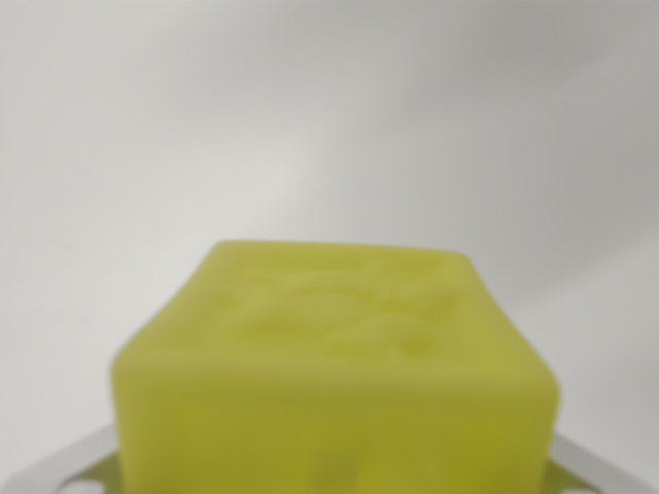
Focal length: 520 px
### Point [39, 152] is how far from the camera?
Roughly 28.4cm from the viewpoint.

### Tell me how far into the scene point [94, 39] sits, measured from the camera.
About 26.7cm.

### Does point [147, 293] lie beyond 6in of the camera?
Yep.

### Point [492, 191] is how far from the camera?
Depth: 28.8cm.

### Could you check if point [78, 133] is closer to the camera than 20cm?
Nope.

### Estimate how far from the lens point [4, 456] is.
It's roughly 34.4cm from the lens.

